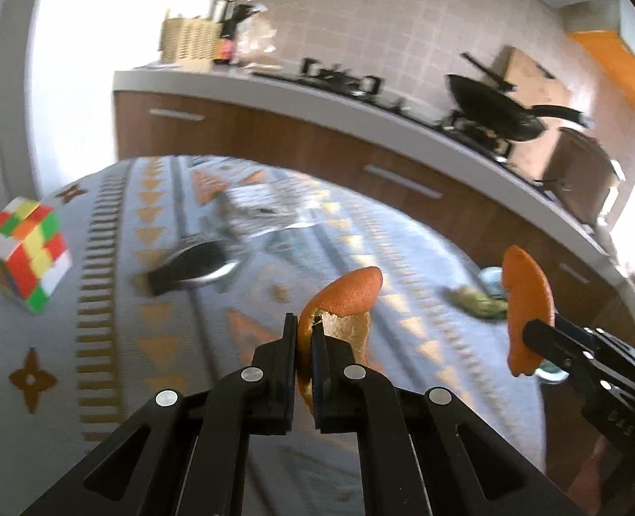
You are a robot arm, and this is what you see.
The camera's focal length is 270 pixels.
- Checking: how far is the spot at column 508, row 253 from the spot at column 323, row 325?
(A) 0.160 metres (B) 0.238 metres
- (A) 0.160 metres
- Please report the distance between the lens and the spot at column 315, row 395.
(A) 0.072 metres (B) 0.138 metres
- (A) 0.072 metres
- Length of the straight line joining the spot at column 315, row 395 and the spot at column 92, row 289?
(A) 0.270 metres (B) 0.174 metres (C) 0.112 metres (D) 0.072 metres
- (B) 0.174 metres
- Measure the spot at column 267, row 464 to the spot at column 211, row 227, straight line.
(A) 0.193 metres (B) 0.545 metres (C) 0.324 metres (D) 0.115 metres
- (A) 0.193 metres
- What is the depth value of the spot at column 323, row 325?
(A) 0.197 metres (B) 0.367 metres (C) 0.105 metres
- (C) 0.105 metres
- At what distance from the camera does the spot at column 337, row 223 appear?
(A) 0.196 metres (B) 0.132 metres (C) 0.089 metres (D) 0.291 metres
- (D) 0.291 metres
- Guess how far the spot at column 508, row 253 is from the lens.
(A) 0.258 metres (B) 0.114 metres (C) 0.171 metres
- (C) 0.171 metres
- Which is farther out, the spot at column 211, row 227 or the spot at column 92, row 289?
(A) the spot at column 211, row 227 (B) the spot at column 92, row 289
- (A) the spot at column 211, row 227
